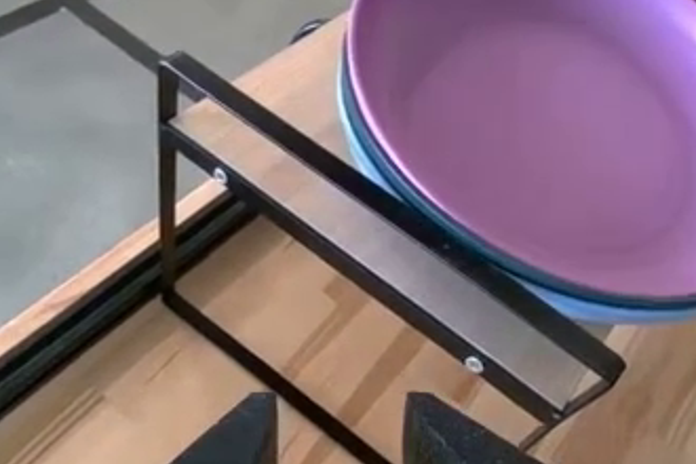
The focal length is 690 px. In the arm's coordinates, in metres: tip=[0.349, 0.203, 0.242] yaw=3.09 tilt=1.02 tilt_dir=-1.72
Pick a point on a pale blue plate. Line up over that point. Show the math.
Pale blue plate: at (625, 313)
Where the gripper would land: below the picture
Gap right in the picture: about 0.120 m
Gap up in the picture: about 0.089 m
Picture right, in the arm's axes = (cos(yaw), sin(yaw)) = (cos(3.09), sin(3.09)) = (-0.999, 0.052)
Picture up, in the arm's axes = (-sin(yaw), cos(yaw)) = (-0.052, -0.999)
Move = gap right * picture right + gap up * picture up = 0.120 * (-0.999, 0.052) + 0.089 * (-0.052, -0.999) = (-0.125, -0.083) m
Target = tip + move = (0.349, 0.203) + (-0.125, -0.083) = (0.224, 0.120) m
Distance to move = sqrt((-0.125)^2 + (-0.083)^2) = 0.150 m
Lined up before the move (within 0.02 m)? 0.150 >= 0.02, so no
